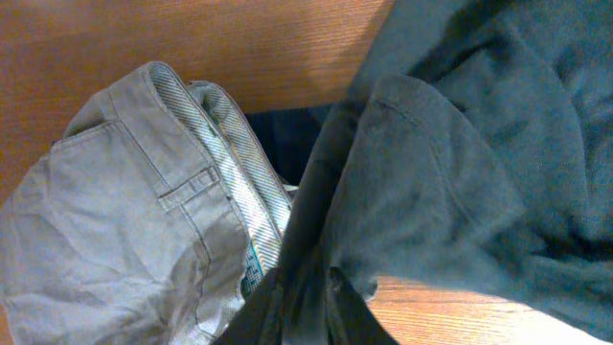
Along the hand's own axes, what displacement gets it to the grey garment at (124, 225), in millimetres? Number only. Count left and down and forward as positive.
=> (128, 56, 107)
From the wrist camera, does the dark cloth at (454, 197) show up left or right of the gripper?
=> right
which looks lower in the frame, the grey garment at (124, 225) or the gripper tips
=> the gripper tips
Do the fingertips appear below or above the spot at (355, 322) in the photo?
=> above
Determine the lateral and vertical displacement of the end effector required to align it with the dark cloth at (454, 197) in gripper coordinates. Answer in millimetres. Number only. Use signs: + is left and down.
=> (-102, 37)
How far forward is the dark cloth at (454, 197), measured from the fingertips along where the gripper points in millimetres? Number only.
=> 114
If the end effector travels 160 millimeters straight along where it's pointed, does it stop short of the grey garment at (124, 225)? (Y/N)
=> N
